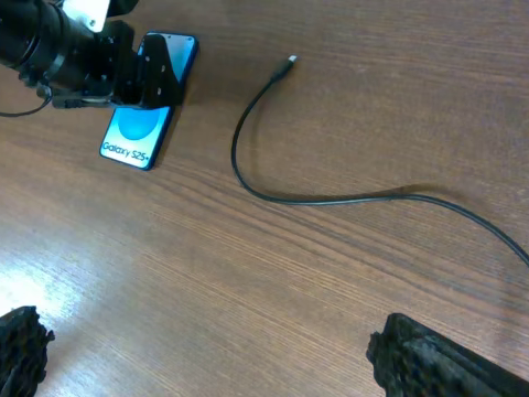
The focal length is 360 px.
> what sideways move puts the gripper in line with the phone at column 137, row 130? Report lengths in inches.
3.4 in to the left.
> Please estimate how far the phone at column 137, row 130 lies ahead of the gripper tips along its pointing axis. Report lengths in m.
Approximately 0.317 m.
